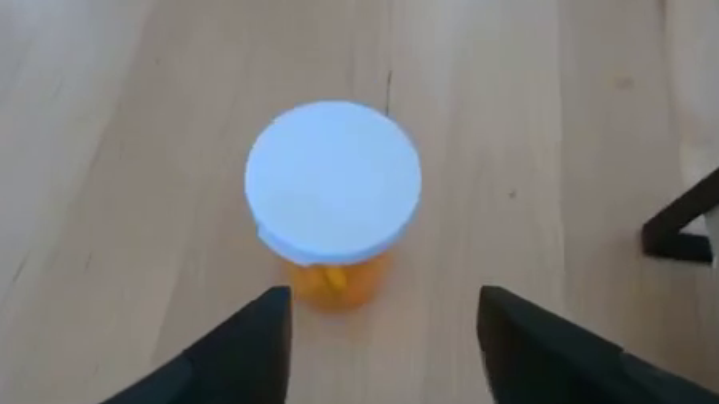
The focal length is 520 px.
In the depth comparison of the spot at (282, 98) and the spot at (262, 174), the closer one is the spot at (262, 174).
The image puts the spot at (190, 264) at a depth of 188 millimeters.
Of the spot at (398, 392) and the spot at (692, 67), the shallower in depth is the spot at (398, 392).
The spot at (475, 110) lies at roughly 224 millimeters from the camera.
